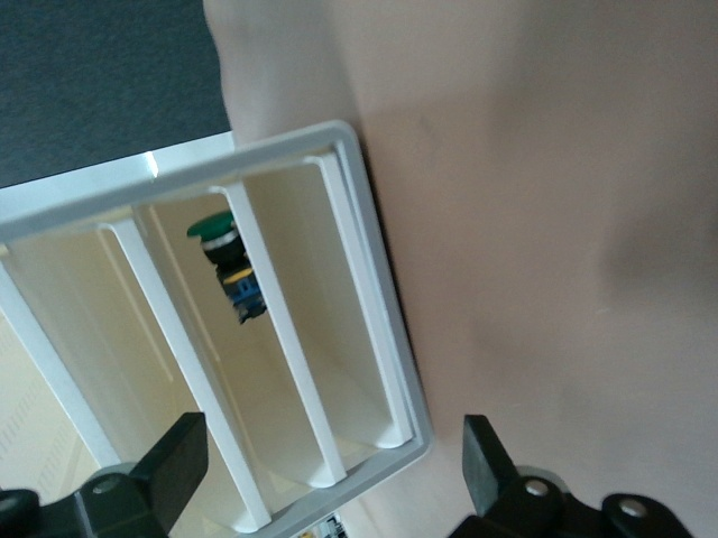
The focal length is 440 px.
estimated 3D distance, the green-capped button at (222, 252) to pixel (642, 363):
0.251 meters
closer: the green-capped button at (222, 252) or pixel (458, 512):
the green-capped button at (222, 252)
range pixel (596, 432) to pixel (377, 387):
0.215 meters
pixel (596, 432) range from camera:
0.192 meters
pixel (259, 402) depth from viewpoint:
0.480 meters
